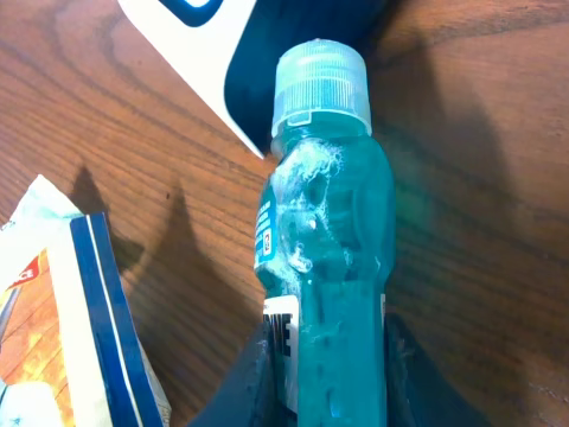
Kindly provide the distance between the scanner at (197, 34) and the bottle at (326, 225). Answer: about 86 mm
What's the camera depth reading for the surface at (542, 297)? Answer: about 113 mm
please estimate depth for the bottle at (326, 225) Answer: about 76 mm
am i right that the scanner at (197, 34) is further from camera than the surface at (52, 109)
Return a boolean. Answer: false
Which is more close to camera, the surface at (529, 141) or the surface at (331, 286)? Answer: the surface at (331, 286)
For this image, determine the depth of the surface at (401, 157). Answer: about 146 mm
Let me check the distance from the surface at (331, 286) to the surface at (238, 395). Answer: about 25 mm
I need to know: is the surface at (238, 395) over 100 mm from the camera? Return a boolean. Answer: false
